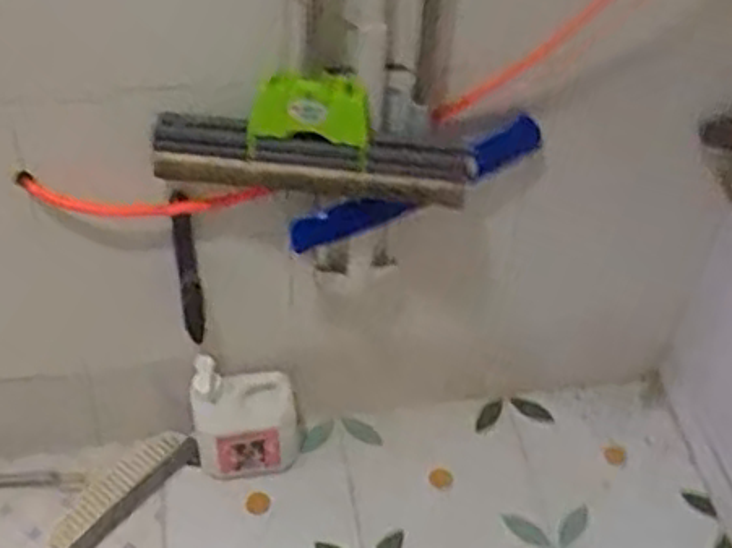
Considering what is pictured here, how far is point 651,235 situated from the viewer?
139.2 cm

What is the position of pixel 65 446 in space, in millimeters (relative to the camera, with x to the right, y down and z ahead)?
(-487, 280, 1521)

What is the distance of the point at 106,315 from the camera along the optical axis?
1.294 m

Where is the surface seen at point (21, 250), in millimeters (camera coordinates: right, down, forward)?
(-460, -31, 1253)

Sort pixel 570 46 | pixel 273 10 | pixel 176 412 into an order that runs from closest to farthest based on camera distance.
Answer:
pixel 273 10 → pixel 570 46 → pixel 176 412

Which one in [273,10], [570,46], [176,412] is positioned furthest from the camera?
[176,412]

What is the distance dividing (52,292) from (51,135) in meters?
0.263

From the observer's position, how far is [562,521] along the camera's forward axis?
1429 millimetres

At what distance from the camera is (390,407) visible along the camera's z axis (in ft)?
5.024

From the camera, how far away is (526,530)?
1429mm

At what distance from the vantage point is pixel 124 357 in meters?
1.331

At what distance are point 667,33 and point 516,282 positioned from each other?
493 mm

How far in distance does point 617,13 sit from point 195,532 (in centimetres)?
93.6

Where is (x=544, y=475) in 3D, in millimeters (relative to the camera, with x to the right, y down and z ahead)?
(280, 317, 1491)

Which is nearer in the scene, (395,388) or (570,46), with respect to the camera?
(570,46)

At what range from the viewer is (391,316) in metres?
1.486

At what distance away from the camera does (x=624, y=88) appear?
3.946ft

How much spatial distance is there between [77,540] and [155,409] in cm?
23.0

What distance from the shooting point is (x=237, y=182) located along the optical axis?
110.7 centimetres

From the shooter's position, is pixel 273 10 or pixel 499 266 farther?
pixel 499 266

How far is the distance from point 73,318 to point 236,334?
10.00 inches

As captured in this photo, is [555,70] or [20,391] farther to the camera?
[20,391]

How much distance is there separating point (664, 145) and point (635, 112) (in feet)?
0.220
